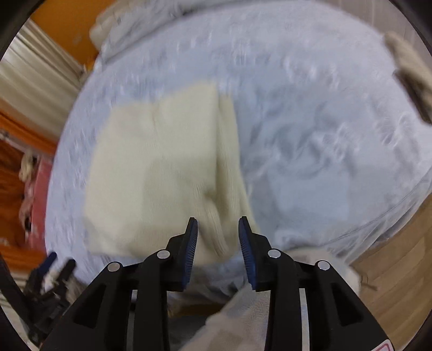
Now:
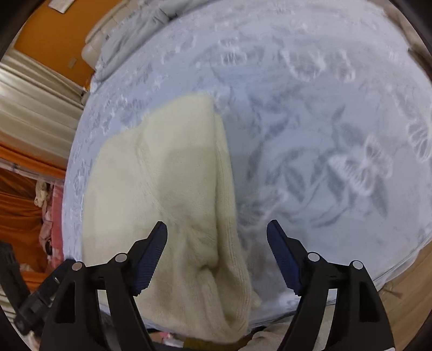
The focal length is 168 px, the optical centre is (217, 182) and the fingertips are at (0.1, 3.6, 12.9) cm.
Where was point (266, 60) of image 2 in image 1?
[271, 63]
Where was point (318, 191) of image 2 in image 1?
[303, 153]
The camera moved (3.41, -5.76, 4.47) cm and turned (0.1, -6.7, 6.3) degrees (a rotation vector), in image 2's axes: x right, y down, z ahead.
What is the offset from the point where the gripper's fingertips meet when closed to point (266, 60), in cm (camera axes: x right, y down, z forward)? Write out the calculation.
Match in image 1: (271, 63)
Lens distortion: too large to triangulate
Depth: about 20.4 cm
Right of the camera: about 7.8 cm
Down from the camera: about -19.1 cm
From the fingertips = (right, down, depth) - fingertips = (7.8, -19.1, 20.4) - (0.1, 3.6, 12.9) = (7.7, -22.7, 7.5) cm
Between the fingers? no
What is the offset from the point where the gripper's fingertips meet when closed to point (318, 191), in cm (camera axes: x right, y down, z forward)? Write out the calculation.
Match in image 1: (303, 153)
Lens distortion: too large to triangulate
Depth: about 13.5 cm
Right of the camera: about 9.4 cm
Down from the camera: about 0.8 cm
From the fingertips = (right, down, depth) - fingertips = (9.4, 0.8, 13.5) - (0.1, 3.6, 12.9) = (9.3, -2.8, 0.6) cm
Between the fingers? no
